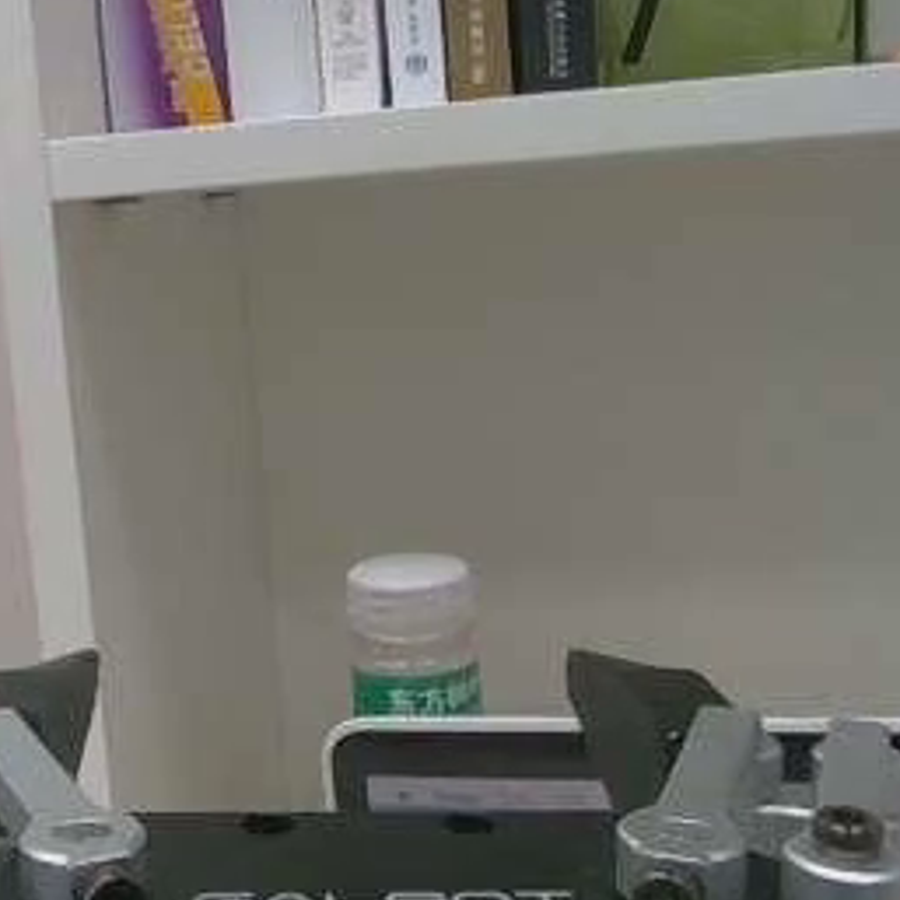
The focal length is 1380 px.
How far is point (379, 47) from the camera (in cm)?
44.0
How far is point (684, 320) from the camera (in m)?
0.611
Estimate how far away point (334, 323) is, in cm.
64.4
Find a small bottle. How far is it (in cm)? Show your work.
Position in the image: (407, 600)
Endpoints: (356, 640), (472, 631)
Span in the image = sqrt((472 - 356)^2 + (640 - 631)^2) = 116 px
Real span: about 3.7 cm
Depth = focal length * real span / span in the image = 1380 * 3.7 / 116 = 44.0 cm
